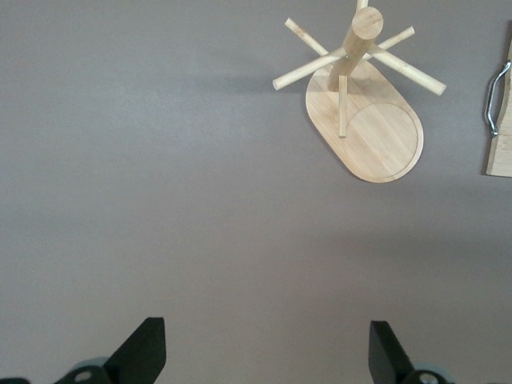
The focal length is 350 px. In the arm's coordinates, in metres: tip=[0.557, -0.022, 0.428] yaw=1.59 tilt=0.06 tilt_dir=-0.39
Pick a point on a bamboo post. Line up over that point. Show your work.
Bamboo post: at (365, 29)
Spot straight below the gripper: (290, 208)
Offset right in the picture ≈ 0.071 m
Offset up in the picture ≈ 0.188 m
Picture right, in the arm's axes = (cos(yaw), sin(yaw)) = (cos(1.59), sin(1.59)) = (-0.019, 1.000)
Picture up, in the arm's axes = (-sin(yaw), cos(yaw)) = (-1.000, -0.019)
Move = offset right × picture right + offset up × picture up = 0.071 × (-0.019, 1.000) + 0.188 × (-1.000, -0.019) = (-0.189, 0.067) m
Goal = tip + move = (0.557, -0.022) + (-0.189, 0.067) = (0.368, 0.045) m
Length of the move = √((-0.189)² + 0.067²) = 0.201 m
Lined up to begin with (within 0.02 m)? 0.201 ≥ 0.02, so no
